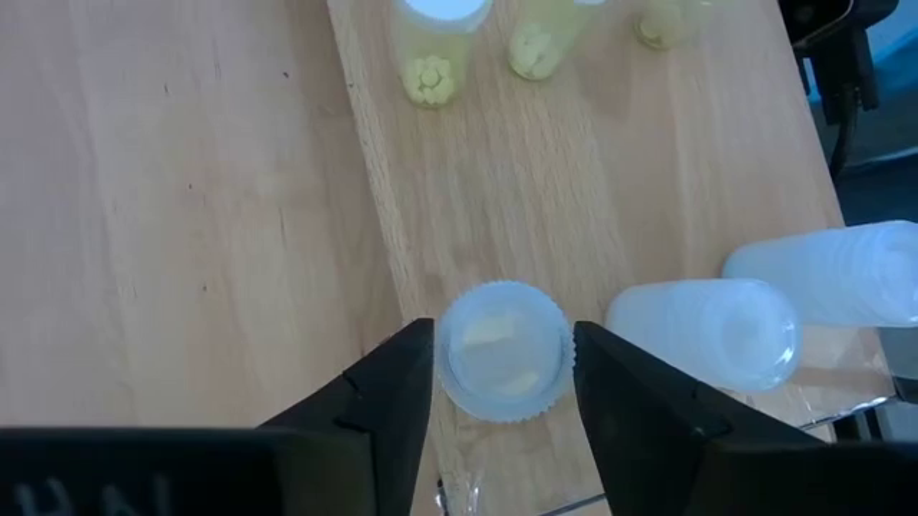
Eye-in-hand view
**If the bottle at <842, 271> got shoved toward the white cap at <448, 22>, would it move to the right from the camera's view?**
no

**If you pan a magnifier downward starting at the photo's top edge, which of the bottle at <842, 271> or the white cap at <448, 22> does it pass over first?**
the white cap

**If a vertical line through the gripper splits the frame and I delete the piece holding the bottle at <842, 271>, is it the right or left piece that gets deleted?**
right

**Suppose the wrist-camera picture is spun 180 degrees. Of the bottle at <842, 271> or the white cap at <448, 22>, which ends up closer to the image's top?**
the bottle

